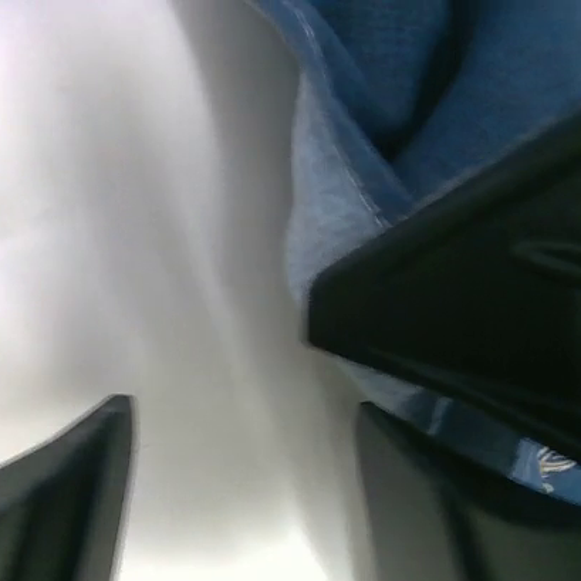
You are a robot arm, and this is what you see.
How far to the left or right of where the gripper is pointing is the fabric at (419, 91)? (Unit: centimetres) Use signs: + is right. 5
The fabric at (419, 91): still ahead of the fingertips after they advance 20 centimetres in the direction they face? no
